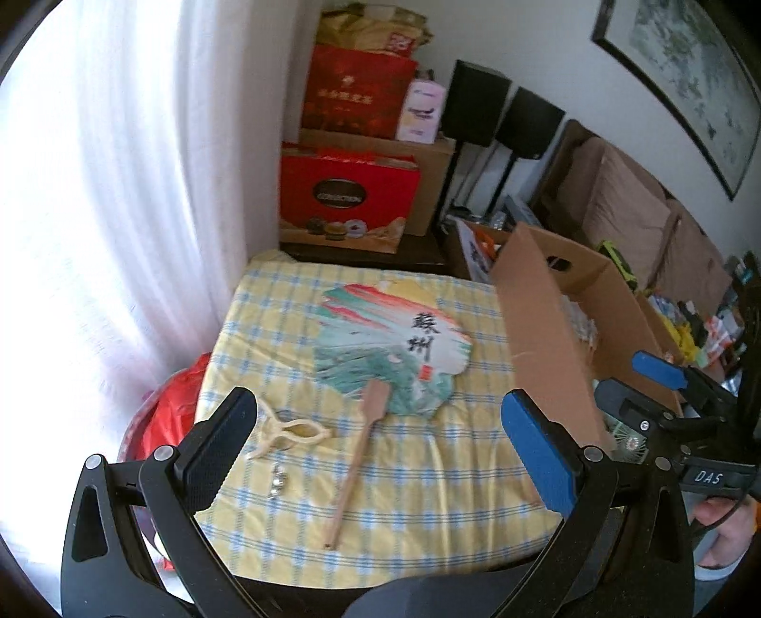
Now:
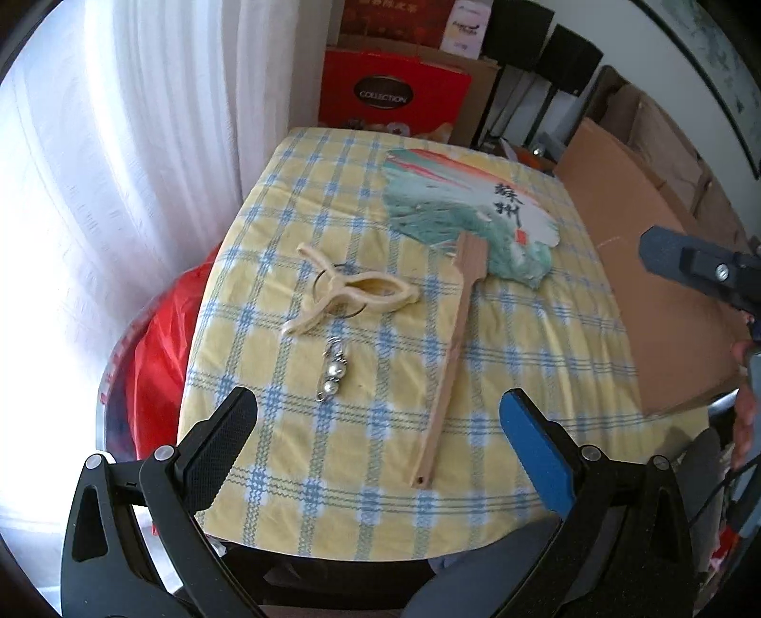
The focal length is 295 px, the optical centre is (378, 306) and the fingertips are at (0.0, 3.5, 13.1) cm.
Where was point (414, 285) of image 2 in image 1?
[328, 428]
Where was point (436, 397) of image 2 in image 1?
[339, 499]
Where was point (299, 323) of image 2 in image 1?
[256, 453]
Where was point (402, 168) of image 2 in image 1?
[333, 315]
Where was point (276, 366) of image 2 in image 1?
[244, 476]
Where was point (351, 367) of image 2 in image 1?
[288, 479]
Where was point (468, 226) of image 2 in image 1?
[378, 371]
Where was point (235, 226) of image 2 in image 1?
[210, 371]
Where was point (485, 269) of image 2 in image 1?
[384, 410]
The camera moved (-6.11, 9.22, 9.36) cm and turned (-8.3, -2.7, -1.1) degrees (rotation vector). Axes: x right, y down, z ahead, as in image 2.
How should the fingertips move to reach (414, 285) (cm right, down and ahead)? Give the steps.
Same point in image 1: (328, 428)
Lens distortion: too large to triangulate
Depth by eye ≈ 19.0 cm
Right of the camera = (x − centre x) × depth ÷ focal length = (414 − 378) × 19.0 ÷ 295 = 2.3 cm
Down from the camera = (y − centre y) × depth ÷ focal length = (285 − 306) × 19.0 ÷ 295 = -1.4 cm
From the fingertips = (right, down, depth) − fingertips = (2.3, -1.4, 19.0) − (0.0, 3.5, 13.1) = (2.3, -4.9, 5.9) cm
Would closing now pinch that exact spot? no
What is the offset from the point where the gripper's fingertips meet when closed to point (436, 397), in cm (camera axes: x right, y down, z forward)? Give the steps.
Same point in image 1: (339, 499)
Lens distortion: too large to triangulate
Depth by eye ≈ 16.1 cm
Right of the camera ≈ 3.3 cm
Down from the camera ≈ 5.2 cm
From the fingertips = (right, down, depth) − fingertips = (3.3, 5.2, 16.1) − (0.0, 3.5, 13.1) = (3.3, 1.7, 3.0) cm
Would closing now pinch that exact spot? no
